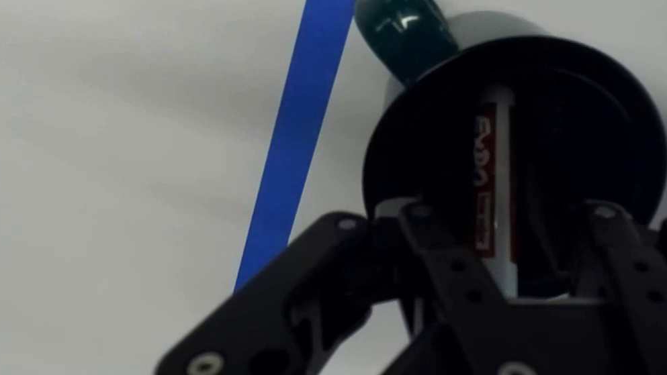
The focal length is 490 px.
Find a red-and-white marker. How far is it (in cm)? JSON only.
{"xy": [493, 159], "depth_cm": 19.0}
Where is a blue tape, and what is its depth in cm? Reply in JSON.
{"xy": [296, 107], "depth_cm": 25.6}
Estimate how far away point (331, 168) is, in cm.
26.8
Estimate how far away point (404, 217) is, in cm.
12.5
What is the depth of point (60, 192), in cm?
27.9
